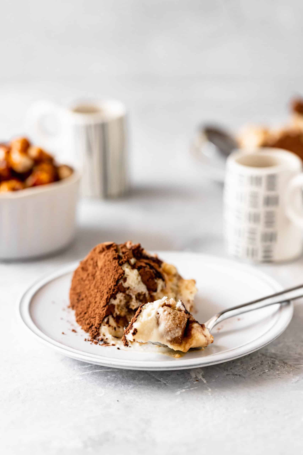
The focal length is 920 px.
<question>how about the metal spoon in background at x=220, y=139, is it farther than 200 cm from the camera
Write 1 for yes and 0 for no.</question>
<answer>0</answer>
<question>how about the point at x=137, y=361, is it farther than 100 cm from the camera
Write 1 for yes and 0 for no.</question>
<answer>0</answer>
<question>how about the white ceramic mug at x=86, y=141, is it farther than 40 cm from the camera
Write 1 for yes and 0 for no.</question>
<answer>1</answer>
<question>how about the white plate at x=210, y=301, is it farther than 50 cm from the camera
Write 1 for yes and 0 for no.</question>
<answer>1</answer>
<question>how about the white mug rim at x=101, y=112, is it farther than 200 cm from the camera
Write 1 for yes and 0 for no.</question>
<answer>0</answer>
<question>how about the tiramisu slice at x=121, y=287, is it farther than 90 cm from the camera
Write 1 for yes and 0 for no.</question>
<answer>0</answer>
